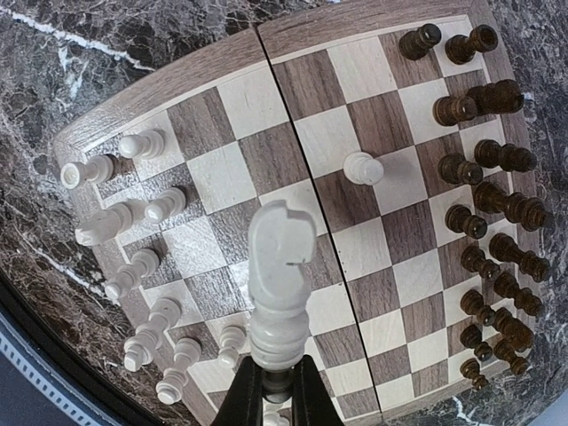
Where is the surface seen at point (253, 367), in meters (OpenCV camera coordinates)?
(-0.006, 0.043, 0.078)

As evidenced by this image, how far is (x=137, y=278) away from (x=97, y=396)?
0.214 m

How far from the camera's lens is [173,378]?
147mm

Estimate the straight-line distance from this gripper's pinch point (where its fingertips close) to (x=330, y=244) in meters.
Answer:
0.082

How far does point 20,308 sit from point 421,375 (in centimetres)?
36.2

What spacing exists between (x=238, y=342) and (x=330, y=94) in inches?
5.79

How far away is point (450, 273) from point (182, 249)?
0.161 meters

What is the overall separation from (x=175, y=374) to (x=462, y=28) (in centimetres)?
25.7

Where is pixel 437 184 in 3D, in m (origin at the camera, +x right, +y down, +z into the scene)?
(0.089, -0.016, 0.151)

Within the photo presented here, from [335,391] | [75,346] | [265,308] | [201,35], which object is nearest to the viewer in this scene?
[265,308]

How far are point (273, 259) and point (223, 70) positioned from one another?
0.373 feet

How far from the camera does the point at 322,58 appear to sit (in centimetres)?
13.8

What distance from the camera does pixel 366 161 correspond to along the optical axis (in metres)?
0.126

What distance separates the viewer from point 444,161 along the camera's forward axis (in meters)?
0.144

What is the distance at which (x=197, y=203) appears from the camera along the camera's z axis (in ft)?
0.522

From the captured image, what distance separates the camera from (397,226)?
157 mm

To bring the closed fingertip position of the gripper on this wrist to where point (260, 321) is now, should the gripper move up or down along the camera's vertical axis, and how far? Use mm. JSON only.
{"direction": "up", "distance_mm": 25}

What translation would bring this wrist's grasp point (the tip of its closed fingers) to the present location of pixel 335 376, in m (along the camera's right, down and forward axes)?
(0.040, 0.059, 0.090)

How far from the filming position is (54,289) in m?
0.209

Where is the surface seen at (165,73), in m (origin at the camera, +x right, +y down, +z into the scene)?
(-0.059, -0.075, 0.143)

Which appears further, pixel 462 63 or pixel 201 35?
pixel 201 35

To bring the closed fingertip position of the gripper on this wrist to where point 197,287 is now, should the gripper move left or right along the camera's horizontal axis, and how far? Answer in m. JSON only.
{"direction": "left", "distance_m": 0.046}

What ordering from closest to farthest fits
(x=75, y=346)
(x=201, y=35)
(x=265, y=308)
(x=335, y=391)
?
1. (x=265, y=308)
2. (x=201, y=35)
3. (x=335, y=391)
4. (x=75, y=346)

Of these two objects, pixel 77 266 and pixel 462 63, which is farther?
pixel 77 266

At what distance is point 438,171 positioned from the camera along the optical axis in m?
0.149

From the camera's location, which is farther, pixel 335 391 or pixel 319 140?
pixel 335 391

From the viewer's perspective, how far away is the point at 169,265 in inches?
6.66
